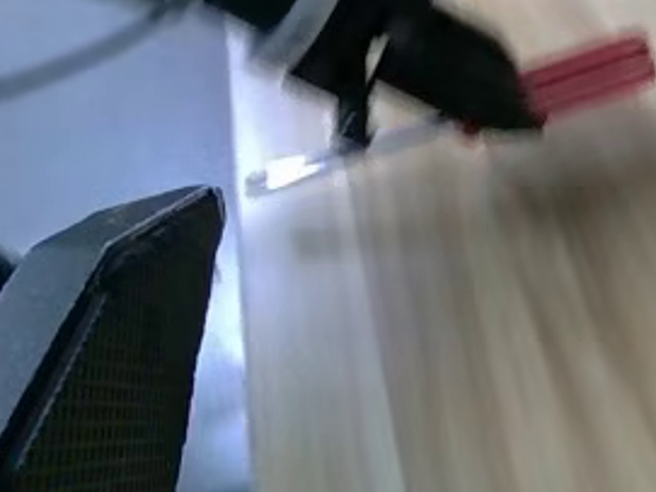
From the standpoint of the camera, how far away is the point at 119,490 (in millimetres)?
77

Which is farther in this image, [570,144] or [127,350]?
[570,144]

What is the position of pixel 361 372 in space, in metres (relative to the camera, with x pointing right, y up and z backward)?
(0.013, -0.045, -0.357)

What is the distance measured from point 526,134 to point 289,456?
0.504ft

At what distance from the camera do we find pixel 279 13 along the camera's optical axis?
0.33m

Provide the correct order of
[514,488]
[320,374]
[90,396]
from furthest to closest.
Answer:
[320,374], [514,488], [90,396]

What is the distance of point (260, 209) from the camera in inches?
17.25

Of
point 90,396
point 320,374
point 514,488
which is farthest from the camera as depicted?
point 320,374

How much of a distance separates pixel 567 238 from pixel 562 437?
0.272ft

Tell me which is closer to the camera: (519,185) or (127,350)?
(127,350)

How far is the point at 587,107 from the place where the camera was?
39.9 cm

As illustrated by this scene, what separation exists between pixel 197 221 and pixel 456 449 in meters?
0.24

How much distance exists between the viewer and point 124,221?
0.291 feet

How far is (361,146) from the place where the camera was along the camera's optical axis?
15.72 inches

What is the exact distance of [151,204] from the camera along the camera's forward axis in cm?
9.6

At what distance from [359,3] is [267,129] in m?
0.14

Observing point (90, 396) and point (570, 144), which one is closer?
point (90, 396)

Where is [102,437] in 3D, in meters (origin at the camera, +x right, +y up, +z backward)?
(-0.016, -0.014, -0.075)

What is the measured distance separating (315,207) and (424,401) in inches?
4.59

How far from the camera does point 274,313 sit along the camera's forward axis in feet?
1.30

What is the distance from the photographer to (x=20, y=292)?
0.08 metres

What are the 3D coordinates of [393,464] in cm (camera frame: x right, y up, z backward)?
(2.3, -7.2, -32.8)

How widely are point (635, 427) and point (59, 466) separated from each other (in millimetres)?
263
